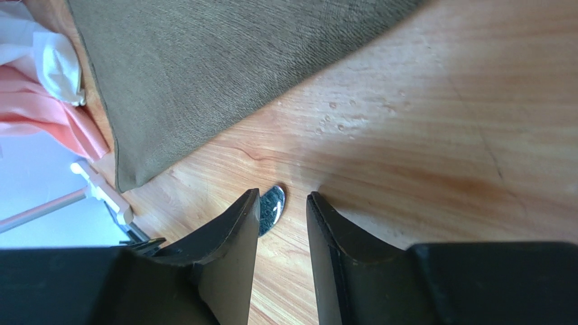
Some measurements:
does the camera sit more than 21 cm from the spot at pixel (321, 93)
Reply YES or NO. NO
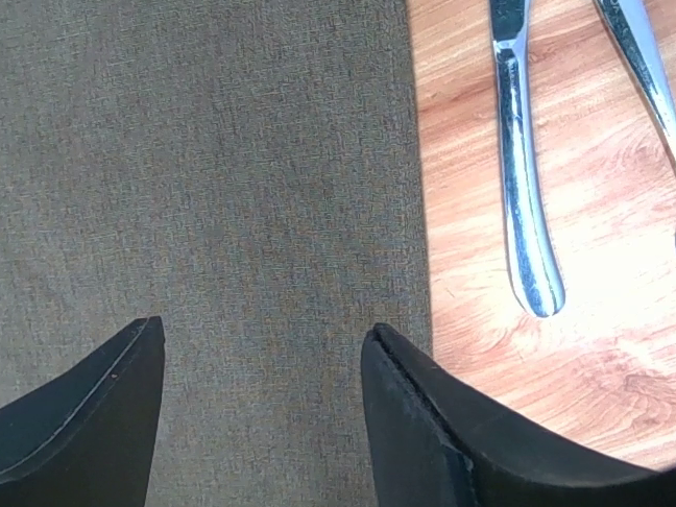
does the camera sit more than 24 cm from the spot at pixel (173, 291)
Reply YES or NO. YES
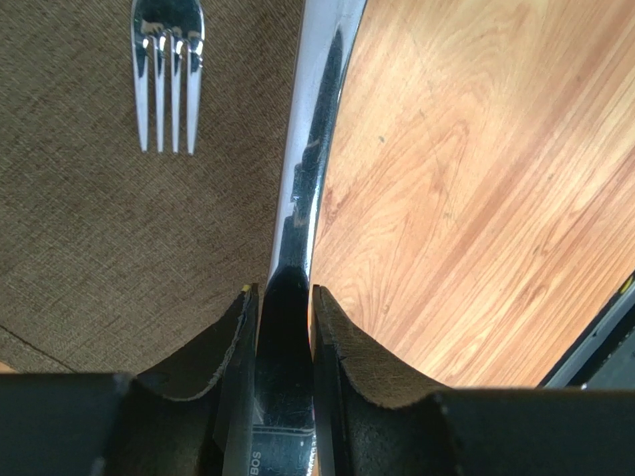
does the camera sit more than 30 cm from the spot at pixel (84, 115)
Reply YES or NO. NO
